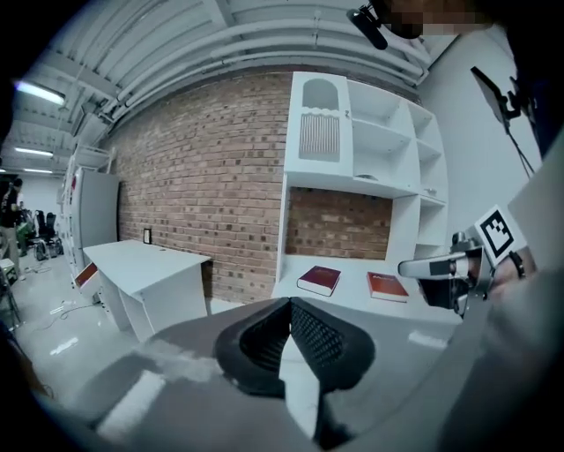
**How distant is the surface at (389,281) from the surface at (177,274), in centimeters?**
about 111.6 centimeters

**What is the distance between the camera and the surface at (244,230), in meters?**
about 0.890 meters

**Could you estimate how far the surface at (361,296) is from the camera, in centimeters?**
about 49.6 centimeters

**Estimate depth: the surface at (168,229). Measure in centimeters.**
about 93.0 centimeters

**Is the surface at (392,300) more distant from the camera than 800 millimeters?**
no

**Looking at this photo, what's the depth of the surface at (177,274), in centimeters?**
about 58.3 centimeters

